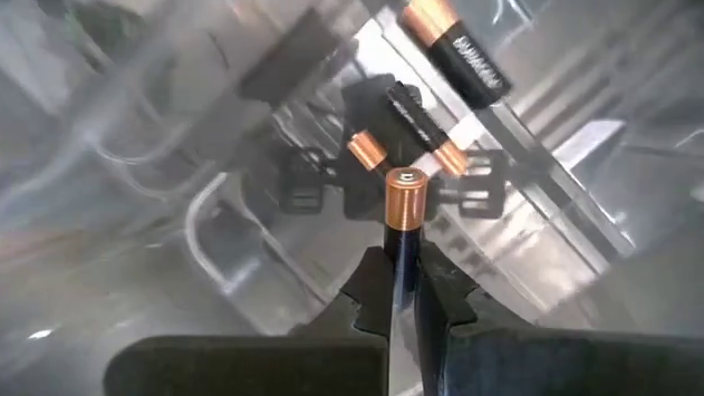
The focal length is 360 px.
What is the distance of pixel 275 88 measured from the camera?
0.15 meters

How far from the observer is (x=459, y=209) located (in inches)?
6.21

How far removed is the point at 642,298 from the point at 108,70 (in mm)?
257

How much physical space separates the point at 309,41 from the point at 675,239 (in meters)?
0.18

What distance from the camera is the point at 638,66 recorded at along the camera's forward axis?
139 mm

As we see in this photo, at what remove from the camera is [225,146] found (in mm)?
159

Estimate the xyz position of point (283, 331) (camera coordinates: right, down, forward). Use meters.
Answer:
(-0.034, 0.066, 0.178)

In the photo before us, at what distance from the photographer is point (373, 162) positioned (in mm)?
150

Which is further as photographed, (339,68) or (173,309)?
(173,309)

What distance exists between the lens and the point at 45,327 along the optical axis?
18.9 centimetres

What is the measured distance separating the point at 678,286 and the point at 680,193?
1.70 inches

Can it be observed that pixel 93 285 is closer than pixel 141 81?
No

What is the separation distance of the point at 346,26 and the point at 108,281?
0.17 metres

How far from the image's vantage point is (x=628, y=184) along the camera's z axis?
0.15m

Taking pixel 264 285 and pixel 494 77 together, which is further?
pixel 264 285

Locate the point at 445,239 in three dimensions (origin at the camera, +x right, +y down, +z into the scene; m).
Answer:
(0.042, 0.018, 0.161)

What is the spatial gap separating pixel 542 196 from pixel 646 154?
44 mm

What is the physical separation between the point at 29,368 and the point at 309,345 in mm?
248

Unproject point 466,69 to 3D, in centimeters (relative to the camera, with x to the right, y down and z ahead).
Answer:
(4.5, -5.0, 14.0)

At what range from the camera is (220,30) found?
0.487 feet

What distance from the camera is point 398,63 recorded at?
144 mm
